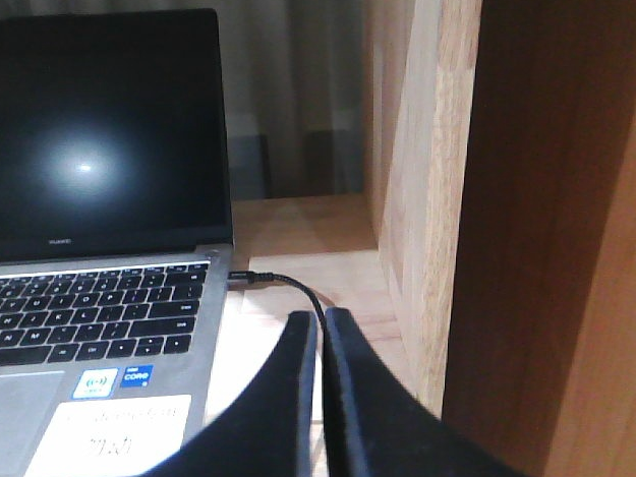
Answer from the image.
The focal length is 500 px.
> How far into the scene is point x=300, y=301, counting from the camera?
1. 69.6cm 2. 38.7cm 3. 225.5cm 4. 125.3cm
2
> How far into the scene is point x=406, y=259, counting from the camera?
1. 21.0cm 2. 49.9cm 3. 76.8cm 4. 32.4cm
4
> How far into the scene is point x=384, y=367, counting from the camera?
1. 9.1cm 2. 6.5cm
1
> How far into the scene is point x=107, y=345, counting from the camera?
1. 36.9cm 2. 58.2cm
1
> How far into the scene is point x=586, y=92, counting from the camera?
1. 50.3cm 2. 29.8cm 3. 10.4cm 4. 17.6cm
2
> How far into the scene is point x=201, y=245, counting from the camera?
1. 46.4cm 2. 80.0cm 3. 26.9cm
1
